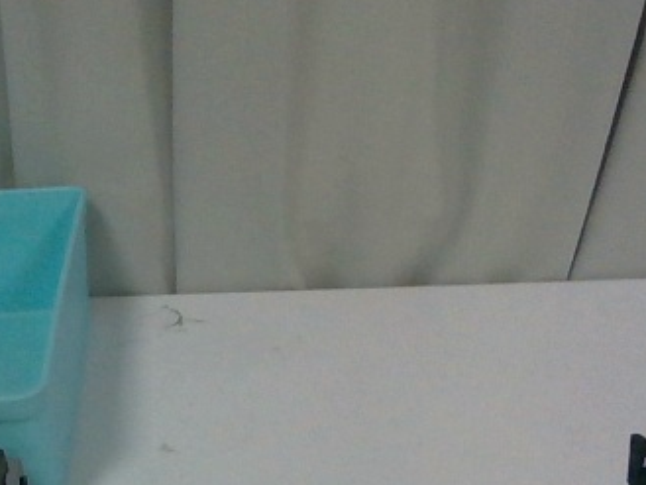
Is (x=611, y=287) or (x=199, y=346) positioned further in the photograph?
(x=611, y=287)

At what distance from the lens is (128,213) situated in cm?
57.2

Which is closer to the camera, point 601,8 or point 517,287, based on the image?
point 601,8

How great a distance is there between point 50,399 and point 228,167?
0.779ft

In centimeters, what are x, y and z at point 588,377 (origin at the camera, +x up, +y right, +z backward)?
(-9.3, 17.8, -55.0)

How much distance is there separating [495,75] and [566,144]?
0.077 metres

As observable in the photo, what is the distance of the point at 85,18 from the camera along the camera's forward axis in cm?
48.8

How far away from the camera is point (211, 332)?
570mm

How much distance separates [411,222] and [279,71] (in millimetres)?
169

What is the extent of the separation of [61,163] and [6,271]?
0.093 metres

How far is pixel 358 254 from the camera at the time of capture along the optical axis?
2.055 ft

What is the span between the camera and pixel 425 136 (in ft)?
1.895

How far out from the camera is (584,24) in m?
0.528

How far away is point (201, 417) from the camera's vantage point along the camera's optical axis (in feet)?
1.602

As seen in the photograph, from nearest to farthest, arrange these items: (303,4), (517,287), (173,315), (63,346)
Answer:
(63,346), (303,4), (173,315), (517,287)

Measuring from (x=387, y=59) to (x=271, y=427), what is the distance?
0.256 m

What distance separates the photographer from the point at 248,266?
608mm

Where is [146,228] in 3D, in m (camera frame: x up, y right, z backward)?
(0.010, -0.134, -0.583)

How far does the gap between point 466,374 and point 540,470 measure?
9.1cm

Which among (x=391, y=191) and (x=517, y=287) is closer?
(x=391, y=191)

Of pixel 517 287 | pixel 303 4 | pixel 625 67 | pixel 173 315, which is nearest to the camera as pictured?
pixel 303 4

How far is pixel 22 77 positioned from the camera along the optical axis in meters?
0.495

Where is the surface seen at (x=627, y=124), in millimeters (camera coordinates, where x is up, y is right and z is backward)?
(82, 210, -577)
